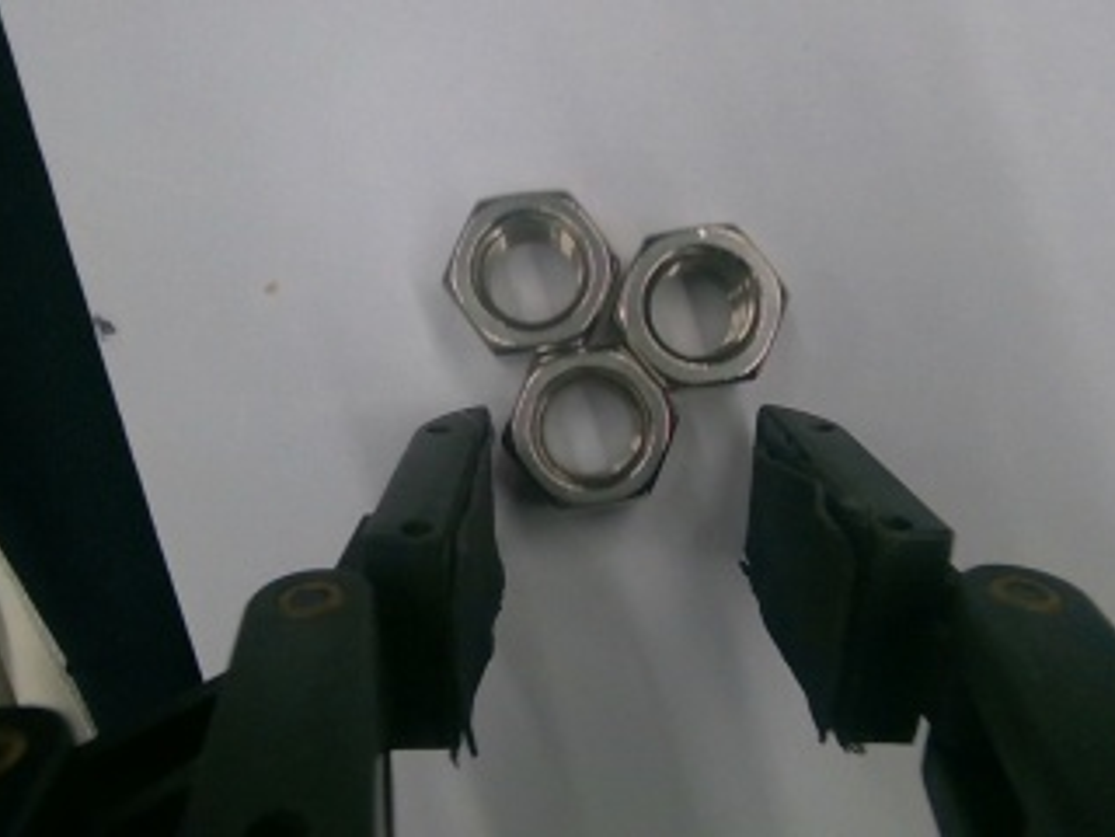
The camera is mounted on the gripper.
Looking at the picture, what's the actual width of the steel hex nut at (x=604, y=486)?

0.023 metres

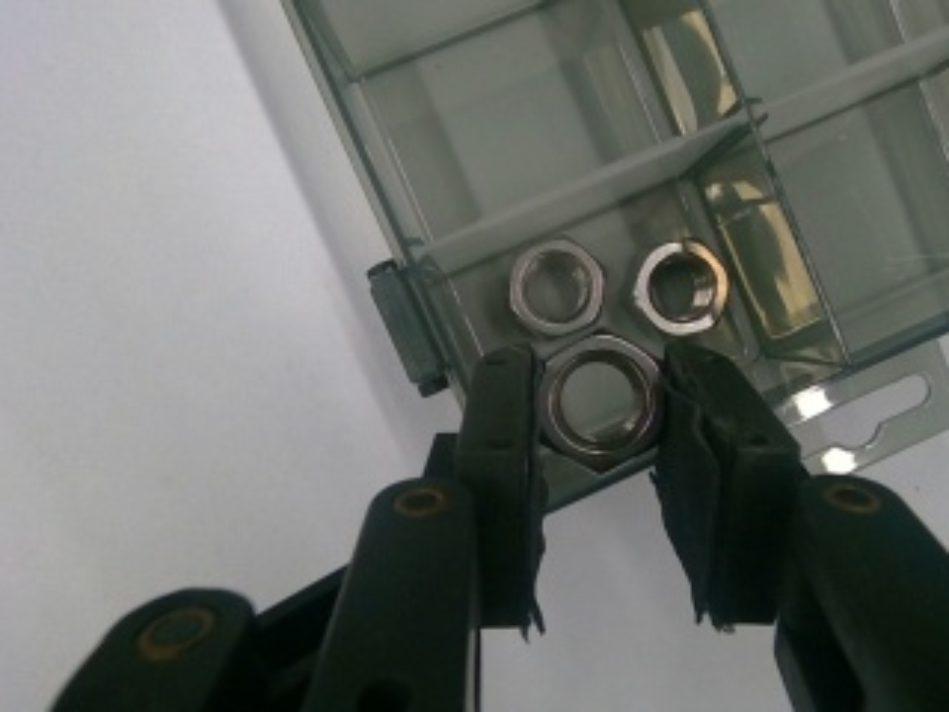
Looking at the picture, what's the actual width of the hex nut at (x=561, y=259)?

0.020 metres

